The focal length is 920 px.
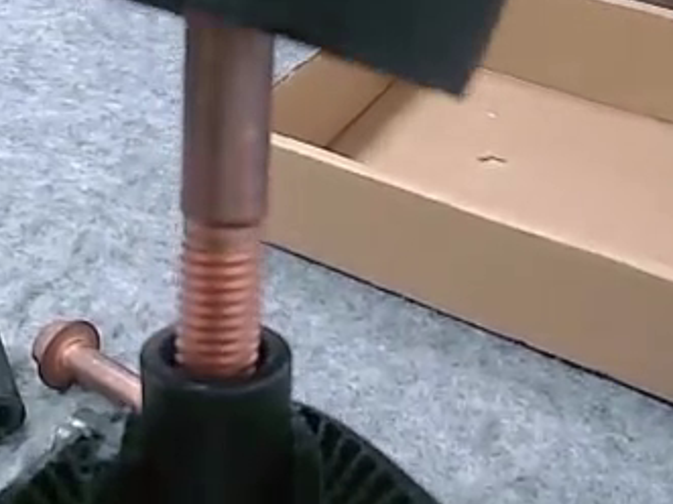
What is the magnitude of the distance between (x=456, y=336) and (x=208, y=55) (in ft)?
0.611

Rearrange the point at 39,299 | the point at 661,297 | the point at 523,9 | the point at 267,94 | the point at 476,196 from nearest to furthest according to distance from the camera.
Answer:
the point at 267,94 → the point at 661,297 → the point at 39,299 → the point at 476,196 → the point at 523,9

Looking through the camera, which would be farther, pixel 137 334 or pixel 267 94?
pixel 137 334

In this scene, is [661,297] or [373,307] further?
[373,307]

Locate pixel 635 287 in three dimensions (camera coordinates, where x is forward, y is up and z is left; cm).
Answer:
(24.1, -0.9, -7.6)

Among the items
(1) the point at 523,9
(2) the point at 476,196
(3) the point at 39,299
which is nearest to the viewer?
(3) the point at 39,299

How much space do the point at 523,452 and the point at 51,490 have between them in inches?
6.27

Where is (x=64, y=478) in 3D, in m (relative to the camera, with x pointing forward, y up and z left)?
(0.110, -0.028, 0.033)

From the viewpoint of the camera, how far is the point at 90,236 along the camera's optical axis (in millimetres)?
297

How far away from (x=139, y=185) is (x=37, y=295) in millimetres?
61

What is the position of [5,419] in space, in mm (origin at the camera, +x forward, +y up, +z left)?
(234, -44, 86)

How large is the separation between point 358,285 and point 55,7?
8.71 inches

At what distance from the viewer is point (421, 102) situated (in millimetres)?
365

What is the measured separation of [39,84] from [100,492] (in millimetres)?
288

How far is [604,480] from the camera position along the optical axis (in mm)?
236

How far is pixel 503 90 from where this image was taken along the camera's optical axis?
375 mm

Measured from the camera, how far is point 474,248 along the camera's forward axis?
0.847 ft

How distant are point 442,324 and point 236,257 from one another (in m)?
0.174

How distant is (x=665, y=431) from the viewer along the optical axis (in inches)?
9.85

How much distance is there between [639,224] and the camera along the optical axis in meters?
0.314

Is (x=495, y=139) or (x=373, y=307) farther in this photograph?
(x=495, y=139)

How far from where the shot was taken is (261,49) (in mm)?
100

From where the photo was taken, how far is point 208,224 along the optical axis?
0.349ft
